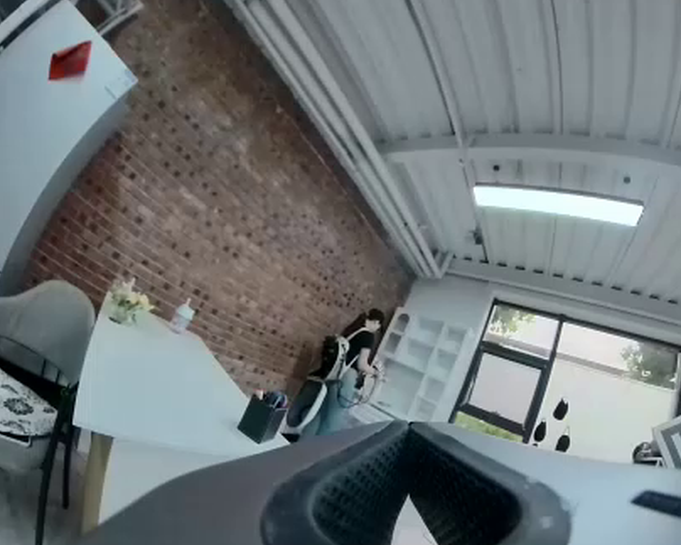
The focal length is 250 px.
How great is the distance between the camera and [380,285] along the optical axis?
3.135 metres

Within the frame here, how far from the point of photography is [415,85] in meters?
1.674

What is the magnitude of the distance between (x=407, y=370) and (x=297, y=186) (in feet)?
7.566

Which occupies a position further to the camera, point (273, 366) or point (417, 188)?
point (417, 188)

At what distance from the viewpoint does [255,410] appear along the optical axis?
70.8 centimetres

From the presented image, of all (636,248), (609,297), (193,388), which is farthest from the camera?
(609,297)

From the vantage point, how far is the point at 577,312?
7.244 ft

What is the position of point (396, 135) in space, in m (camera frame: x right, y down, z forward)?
(0.473, -1.282, 2.202)

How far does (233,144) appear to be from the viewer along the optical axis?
1719 millimetres

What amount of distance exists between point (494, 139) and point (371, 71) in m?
1.100

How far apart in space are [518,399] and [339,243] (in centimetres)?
281.8

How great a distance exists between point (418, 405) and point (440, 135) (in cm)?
273.0

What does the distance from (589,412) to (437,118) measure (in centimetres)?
350.1

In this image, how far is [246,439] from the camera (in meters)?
0.663

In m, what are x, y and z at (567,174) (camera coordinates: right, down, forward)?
(1.706, -0.833, 1.438)

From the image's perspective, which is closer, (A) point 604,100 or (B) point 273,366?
(A) point 604,100

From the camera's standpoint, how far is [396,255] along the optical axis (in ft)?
10.772

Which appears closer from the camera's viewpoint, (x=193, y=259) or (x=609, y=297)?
(x=193, y=259)

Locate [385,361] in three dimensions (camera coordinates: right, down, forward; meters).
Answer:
(0.535, 1.128, 3.044)

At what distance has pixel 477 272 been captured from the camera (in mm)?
3090

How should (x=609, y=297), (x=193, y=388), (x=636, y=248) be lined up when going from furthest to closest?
(x=609, y=297), (x=636, y=248), (x=193, y=388)

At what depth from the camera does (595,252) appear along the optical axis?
5.775 feet

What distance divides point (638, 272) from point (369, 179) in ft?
9.643
